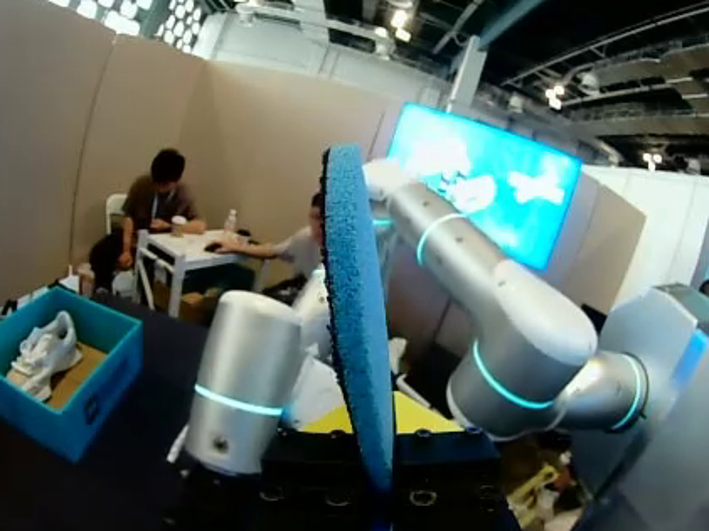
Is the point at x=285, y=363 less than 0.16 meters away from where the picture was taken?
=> no
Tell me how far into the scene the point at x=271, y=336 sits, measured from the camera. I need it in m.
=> 0.35
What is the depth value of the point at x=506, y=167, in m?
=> 1.70
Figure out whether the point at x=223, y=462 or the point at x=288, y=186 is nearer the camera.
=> point at x=223, y=462
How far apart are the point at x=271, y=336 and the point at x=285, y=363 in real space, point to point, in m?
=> 0.03
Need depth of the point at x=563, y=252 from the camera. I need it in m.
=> 2.14
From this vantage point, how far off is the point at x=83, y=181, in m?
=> 1.86
